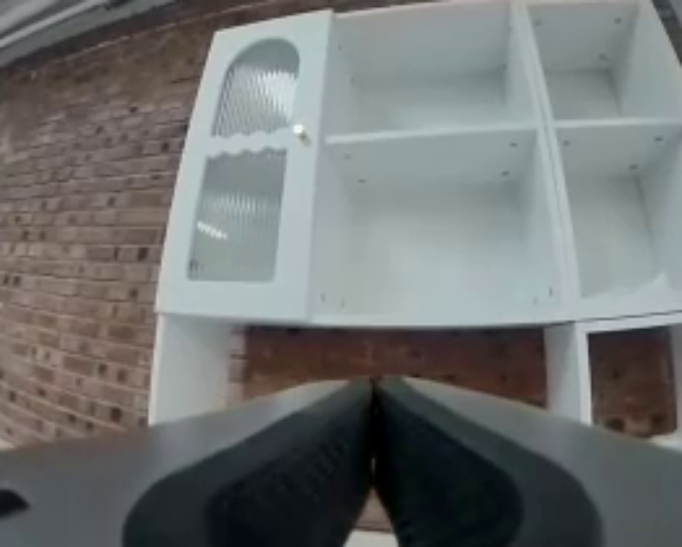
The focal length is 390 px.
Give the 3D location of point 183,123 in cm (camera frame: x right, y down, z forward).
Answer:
(-54.6, -48.9, 123.3)

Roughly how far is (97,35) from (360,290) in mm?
1836

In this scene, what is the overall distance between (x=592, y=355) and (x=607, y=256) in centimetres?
22.3

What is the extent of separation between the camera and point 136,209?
1.216 metres

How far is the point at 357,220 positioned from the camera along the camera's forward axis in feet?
3.003

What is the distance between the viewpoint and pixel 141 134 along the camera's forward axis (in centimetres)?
128.3

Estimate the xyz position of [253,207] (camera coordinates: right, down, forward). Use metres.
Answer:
(-0.159, -0.116, 0.699)

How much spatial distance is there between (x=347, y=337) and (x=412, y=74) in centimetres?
68.0

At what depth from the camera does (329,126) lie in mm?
734

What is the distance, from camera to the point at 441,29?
0.754m

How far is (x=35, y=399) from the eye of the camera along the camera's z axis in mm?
1212

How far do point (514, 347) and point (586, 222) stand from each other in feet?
1.057

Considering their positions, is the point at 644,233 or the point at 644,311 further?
the point at 644,233

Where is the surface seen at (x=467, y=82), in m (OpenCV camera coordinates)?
(0.322, -0.481, 0.888)

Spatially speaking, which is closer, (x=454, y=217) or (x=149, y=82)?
(x=454, y=217)

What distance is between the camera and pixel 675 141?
0.566 meters

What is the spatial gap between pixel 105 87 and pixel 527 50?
162.1 cm

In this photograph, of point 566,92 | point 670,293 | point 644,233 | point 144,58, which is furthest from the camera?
point 144,58

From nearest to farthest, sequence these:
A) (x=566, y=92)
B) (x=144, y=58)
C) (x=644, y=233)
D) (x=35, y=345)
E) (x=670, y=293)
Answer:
(x=670, y=293), (x=644, y=233), (x=566, y=92), (x=35, y=345), (x=144, y=58)

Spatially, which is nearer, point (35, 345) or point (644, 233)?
point (644, 233)

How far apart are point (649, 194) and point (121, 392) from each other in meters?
1.466

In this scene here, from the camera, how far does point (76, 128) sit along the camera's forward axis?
4.634ft

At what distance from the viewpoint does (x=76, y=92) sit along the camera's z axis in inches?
58.14
